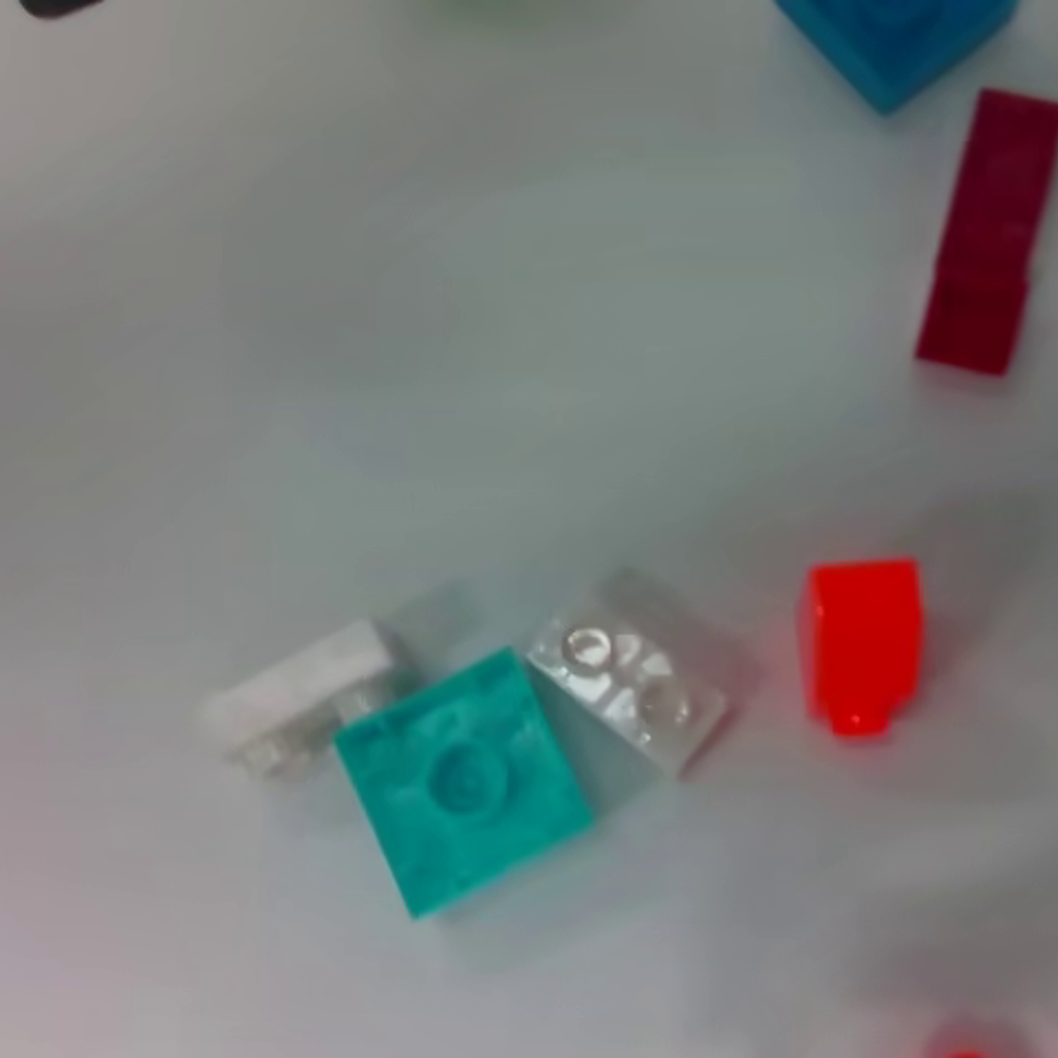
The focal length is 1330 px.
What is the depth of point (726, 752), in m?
0.22
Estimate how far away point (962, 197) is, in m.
0.23
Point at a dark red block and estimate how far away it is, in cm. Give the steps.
Position in the image: (992, 230)
Opposite edges: (961, 369), (1023, 96)
Size in the image = sqrt((1023 - 961)^2 + (369 - 96)^2) = 280 px
Real size: about 5.1 cm
Distance = focal length * real size / size in the image = 1330 * 5.1 / 280 = 24.2 cm
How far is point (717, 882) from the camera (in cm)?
21.5
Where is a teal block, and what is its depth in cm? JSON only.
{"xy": [468, 776], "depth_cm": 21.3}
